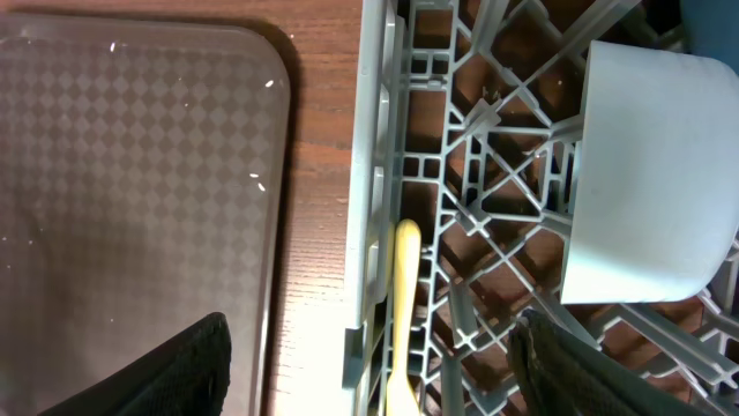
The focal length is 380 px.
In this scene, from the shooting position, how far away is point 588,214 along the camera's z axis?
5.05 inches

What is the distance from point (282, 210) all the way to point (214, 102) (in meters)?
0.099

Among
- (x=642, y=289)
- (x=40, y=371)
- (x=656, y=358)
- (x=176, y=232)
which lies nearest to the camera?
(x=642, y=289)

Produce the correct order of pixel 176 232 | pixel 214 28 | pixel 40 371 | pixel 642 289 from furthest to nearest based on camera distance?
1. pixel 40 371
2. pixel 176 232
3. pixel 214 28
4. pixel 642 289

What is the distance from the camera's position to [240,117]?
0.284 metres

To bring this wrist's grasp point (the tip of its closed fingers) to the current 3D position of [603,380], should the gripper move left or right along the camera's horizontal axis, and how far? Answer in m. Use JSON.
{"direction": "right", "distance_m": 0.041}

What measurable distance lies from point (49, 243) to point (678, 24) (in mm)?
491

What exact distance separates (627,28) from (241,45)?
0.841 feet

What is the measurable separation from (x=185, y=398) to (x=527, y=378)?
73 mm

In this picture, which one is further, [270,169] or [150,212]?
[150,212]

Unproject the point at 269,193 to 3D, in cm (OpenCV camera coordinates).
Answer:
(-7.3, -0.9, 28.4)

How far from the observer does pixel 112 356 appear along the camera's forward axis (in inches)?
12.70

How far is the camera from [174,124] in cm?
29.4

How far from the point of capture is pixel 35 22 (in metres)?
0.310

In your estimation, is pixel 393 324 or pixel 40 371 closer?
pixel 393 324

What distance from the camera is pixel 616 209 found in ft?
0.418

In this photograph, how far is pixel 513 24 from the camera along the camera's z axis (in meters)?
0.241

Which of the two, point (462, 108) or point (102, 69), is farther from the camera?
point (102, 69)

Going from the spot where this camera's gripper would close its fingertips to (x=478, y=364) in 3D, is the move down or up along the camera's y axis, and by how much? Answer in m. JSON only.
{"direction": "down", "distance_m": 0.079}

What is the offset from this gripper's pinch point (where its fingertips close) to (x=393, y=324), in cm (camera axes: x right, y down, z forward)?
(1.8, 4.5, 15.9)

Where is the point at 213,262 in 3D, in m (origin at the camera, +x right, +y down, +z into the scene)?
(-0.122, 0.045, 0.298)

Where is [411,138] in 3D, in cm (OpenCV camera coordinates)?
(3.1, -4.7, 25.9)

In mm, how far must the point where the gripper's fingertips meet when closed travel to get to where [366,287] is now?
94

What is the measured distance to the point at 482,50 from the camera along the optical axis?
23.4 cm

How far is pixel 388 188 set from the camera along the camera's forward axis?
0.215 meters

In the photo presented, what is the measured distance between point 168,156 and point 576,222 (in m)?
0.289

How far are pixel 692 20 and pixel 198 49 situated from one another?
0.303 meters
